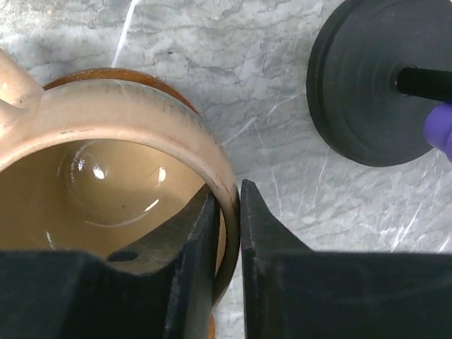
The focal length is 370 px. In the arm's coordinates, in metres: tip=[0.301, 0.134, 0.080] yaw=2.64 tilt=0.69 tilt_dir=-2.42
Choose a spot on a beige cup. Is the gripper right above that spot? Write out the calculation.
Beige cup: pixel (82, 164)
Spot straight below the gripper: (202, 147)
Error right in the picture ≈ -0.061 m
Error up in the picture ≈ 0.003 m
Picture right, in the arm's axes = (cos(yaw), sin(yaw)) = (cos(2.64), sin(2.64)) = (-0.877, 0.481)
Picture up, in the arm's axes = (-sin(yaw), cos(yaw)) = (-0.481, -0.877)
Move = error right × picture right + error up × picture up = -0.061 × (-0.877, 0.481) + 0.003 × (-0.481, -0.877) = (0.052, -0.032) m
New position = tip + move = (0.301, 0.134) + (0.052, -0.032) = (0.353, 0.102) m
Distance to move = √(0.052² + (-0.032)²) = 0.061 m
Lined up (within 0.02 m)? 0.061 ≥ 0.02, so no
